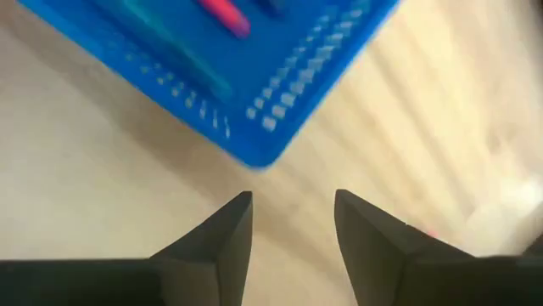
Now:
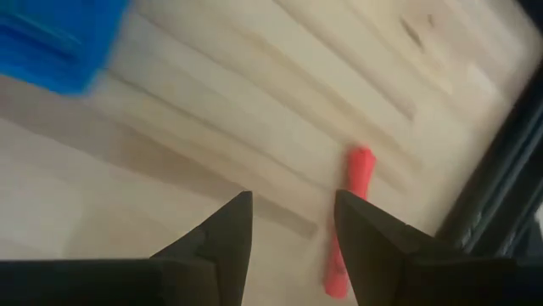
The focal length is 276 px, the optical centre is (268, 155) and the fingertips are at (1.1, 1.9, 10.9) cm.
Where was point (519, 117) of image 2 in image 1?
out of view
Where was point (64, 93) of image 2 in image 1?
[253, 166]
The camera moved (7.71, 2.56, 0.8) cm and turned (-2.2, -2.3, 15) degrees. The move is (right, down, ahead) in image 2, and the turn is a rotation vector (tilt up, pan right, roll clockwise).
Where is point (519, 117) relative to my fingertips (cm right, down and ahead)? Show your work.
Match in image 1: out of view, so can't triangulate
Depth by eye ≈ 25.1 cm
Right of the camera ≈ 23.2 cm
Down from the camera ≈ -3.4 cm
From the fingertips = (right, down, depth) - fingertips = (23.2, -3.4, 25.1) - (1.1, 1.9, 10.9) = (22.1, -5.3, 14.2) cm
Between the fingers? no
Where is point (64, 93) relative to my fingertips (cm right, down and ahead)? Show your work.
Match in image 1: (253, 166)
Lens distortion: small
Without the rotation = (253, 166) rotated by (2.2, 2.3, -15) degrees = (266, 158)
Disparity in x = 266 - 64 = 202 px
Pixels from centre = 266 - 268 = -2 px
Depth = (focal length × move right - pixels from centre × move ahead) / disparity = (276 × 7.71 - (-2) × 0.8) / 202 = (2127.96 - (-1.6)) / 202 = 2129.56 / 202 = 10.5 cm
Right of the camera = (x - centre x) × depth / focal length = (64 - 268) × 10.5 / 276 = -7.8 cm
Down from the camera = (y - centre y) × depth / focal length = (93 - 155) × 10.5 / 276 = -2.4 cm
From the fingertips = (right, down, depth) - fingertips = (-7.8, -2.4, 10.5) - (1.1, 1.9, 10.9) = (-8.9, -4.3, -0.4) cm
Between the fingers? no
